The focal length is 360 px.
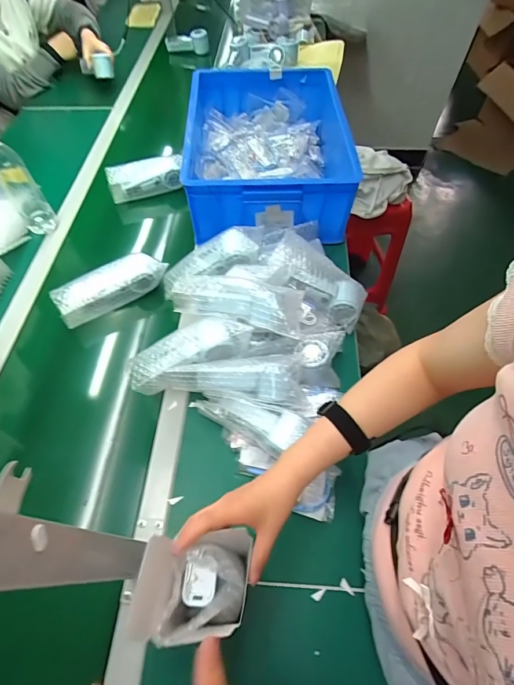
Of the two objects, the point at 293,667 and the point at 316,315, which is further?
the point at 316,315

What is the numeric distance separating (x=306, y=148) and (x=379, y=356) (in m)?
0.770

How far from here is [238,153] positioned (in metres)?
0.830

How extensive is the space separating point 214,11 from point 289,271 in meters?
1.487

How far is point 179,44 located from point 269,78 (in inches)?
25.52

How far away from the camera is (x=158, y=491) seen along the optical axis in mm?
537

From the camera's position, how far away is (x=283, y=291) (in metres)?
0.570

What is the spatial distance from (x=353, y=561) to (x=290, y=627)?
11.4 centimetres

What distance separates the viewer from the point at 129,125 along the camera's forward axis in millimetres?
1301

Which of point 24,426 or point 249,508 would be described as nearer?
point 249,508

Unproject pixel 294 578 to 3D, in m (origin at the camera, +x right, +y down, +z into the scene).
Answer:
(0.051, 0.315, 0.481)

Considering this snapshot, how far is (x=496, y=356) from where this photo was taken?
269 mm

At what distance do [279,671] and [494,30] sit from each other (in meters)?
2.915

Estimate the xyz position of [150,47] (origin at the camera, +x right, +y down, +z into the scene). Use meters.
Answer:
(-0.365, -1.007, 1.229)

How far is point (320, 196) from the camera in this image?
701 mm

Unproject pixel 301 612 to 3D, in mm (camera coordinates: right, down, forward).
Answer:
(57, 346, 460)

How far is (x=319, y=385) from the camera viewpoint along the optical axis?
0.604 metres

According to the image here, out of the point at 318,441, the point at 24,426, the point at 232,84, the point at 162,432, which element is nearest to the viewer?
the point at 318,441

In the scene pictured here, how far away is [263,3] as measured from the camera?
123.9 centimetres

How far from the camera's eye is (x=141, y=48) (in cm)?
122.1

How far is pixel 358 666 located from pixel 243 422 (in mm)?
325

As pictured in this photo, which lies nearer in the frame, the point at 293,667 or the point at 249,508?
the point at 249,508

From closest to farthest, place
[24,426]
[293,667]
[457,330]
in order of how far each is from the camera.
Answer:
[457,330]
[293,667]
[24,426]
